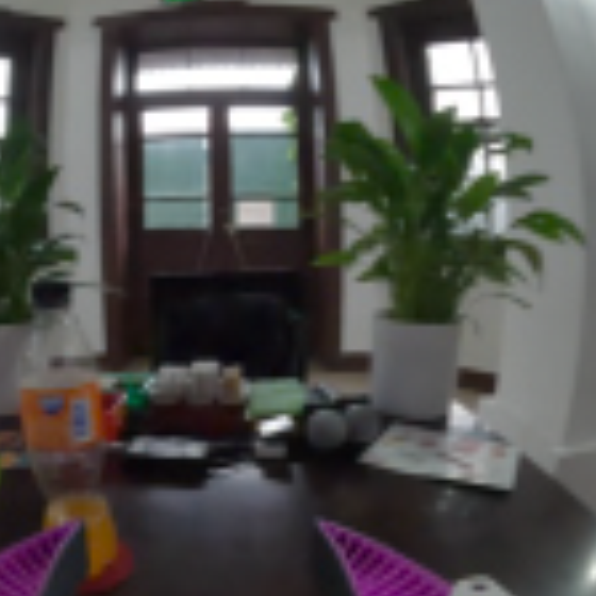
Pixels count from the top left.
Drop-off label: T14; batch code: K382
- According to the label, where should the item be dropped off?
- T14
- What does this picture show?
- A dark table with a plastic bottle, papers and various small items on it, with leafy potted plants and a dark wood-framed double door or window behind.
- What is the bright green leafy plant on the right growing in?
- It is in a plain white pot.
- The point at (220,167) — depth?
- Along the camera's viewing axis, the point at (220,167) is 3.68 m out.
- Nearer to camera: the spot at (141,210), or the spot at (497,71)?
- Comparing the spot at (141,210) with the spot at (497,71), the nearer to the camera is the spot at (497,71).
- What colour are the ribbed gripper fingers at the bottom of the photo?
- Purple and dark grey.
